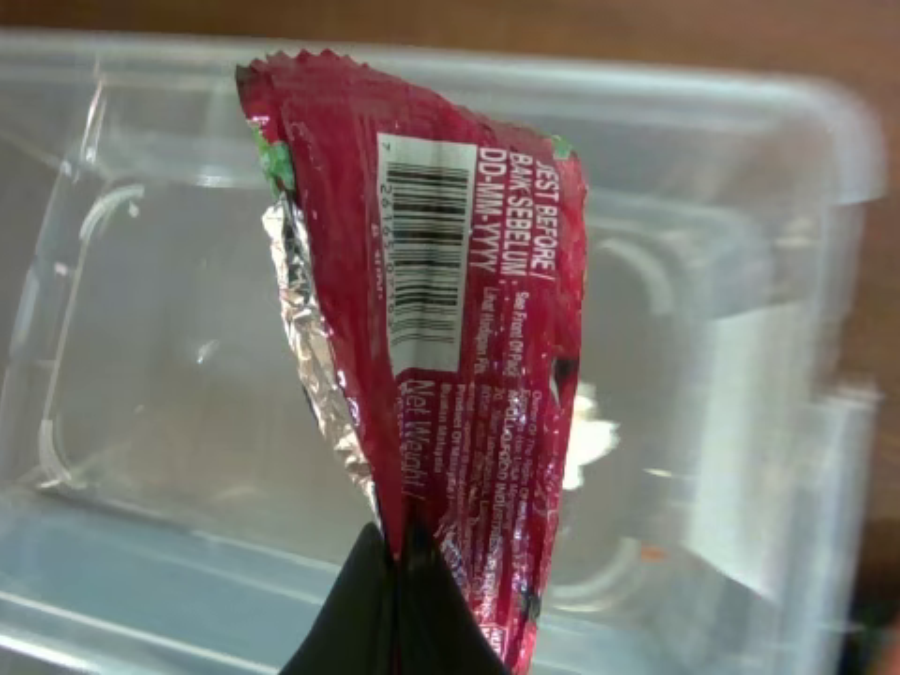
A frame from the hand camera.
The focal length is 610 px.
Project the fingertip-to-red snack wrapper at pixel x=424, y=224 vector onto the approach axis: how long is it?
1.7 centimetres
how much to move the arm left or right and up or down so it lines up with the red snack wrapper at pixel x=424, y=224
A: right: 0.4 centimetres, up: 4.8 centimetres
B: right: 0.4 centimetres, down: 4.8 centimetres
A
